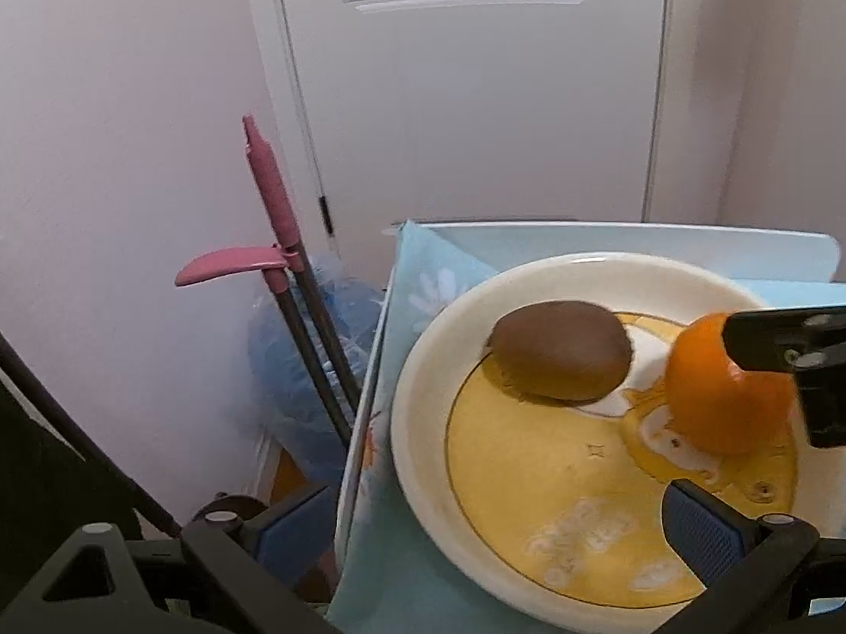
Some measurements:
(1) Estimate the true distance between the orange @ (x=725, y=408) and the kiwi @ (x=559, y=349).
Solution: That's roughly 76 millimeters.
(2) width check, the kiwi @ (x=559, y=349) vs 26 millimeters: is it wider
(Y/N)
Solution: Y
(3) Distance of the orange @ (x=725, y=408) from the lens?
Solution: It's roughly 224 millimeters from the lens.
(4) What's the range from the camera to the kiwi @ (x=559, y=349)?
Solution: The kiwi @ (x=559, y=349) sits about 250 millimeters away.
